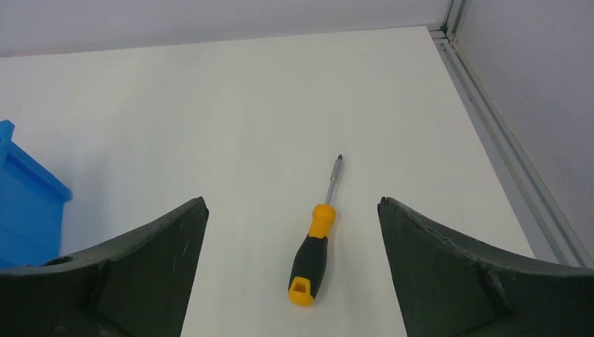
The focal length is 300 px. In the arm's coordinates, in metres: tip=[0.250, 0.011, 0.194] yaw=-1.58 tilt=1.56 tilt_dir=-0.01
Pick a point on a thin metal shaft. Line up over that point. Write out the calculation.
Thin metal shaft: at (331, 189)
Going straight down, the gripper lands at: (310, 297)
Offset right in the picture ≈ 0.029 m
Offset up in the picture ≈ 0.130 m
Picture right, in the arm's axes = (cos(yaw), sin(yaw)) = (cos(-1.58), sin(-1.58)) = (-0.009, -1.000)
Picture up, in the arm's axes = (-sin(yaw), cos(yaw)) = (1.000, -0.009)
Move = offset right × picture right + offset up × picture up = 0.029 × (-0.009, -1.000) + 0.130 × (1.000, -0.009) = (0.130, -0.030) m
Goal = tip + move = (0.250, 0.011) + (0.130, -0.030) = (0.380, -0.019) m
Length of the move = √(0.130² + (-0.030)²) = 0.133 m
Lined up before moving (within 0.02 m)? 0.133 ≥ 0.02, so no
